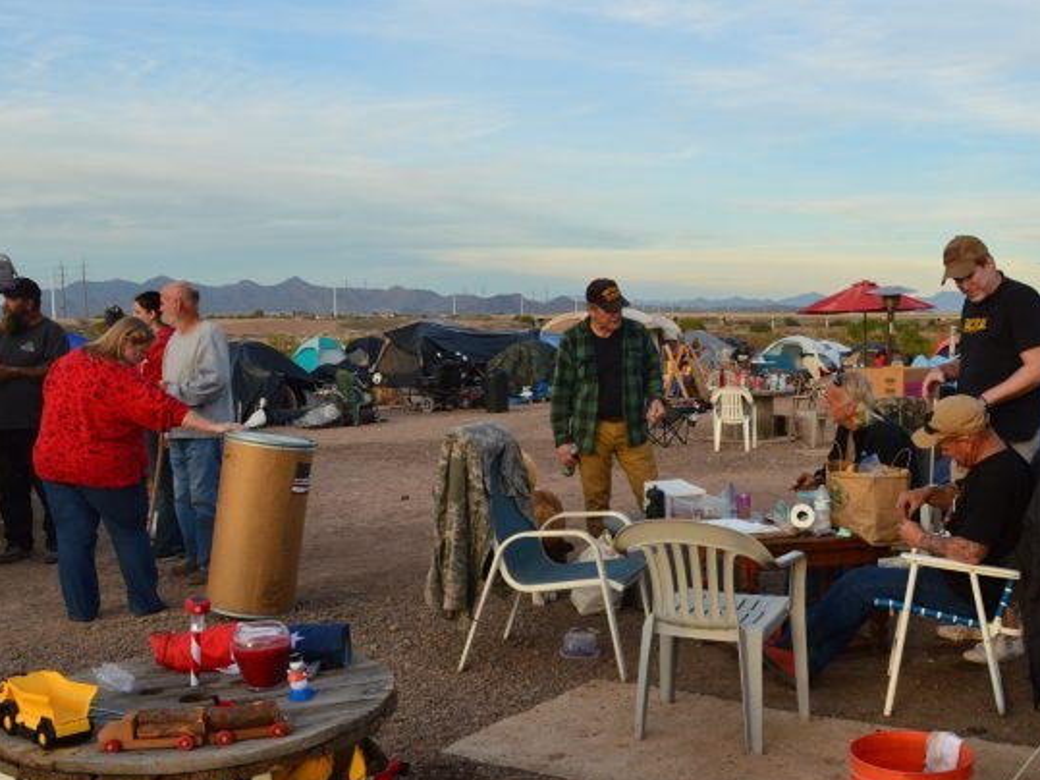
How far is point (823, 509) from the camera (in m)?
5.73
